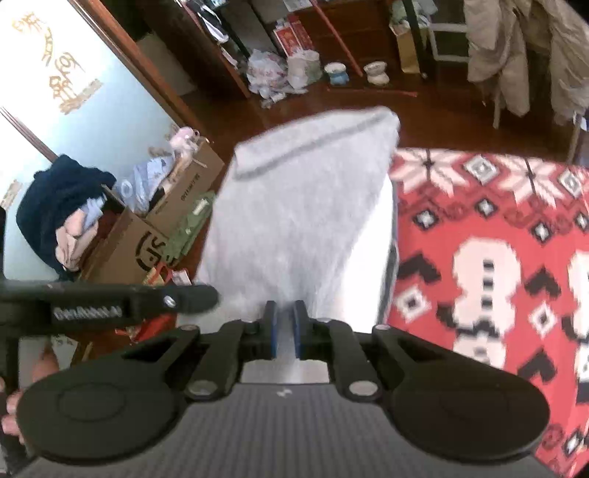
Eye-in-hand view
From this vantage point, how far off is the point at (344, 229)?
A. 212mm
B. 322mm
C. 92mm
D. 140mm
D.
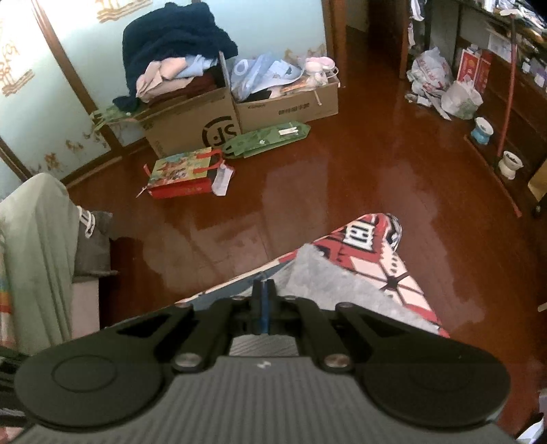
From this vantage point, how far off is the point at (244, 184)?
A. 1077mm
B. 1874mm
A.
